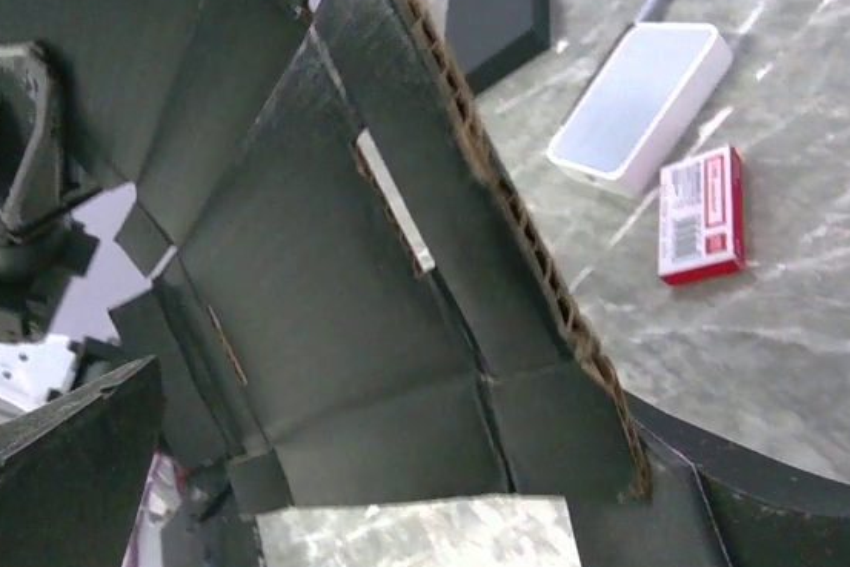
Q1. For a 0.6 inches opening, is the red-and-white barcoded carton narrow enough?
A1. no

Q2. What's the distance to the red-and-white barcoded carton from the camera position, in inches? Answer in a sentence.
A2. The red-and-white barcoded carton appears at a camera distance of 12.9 inches.

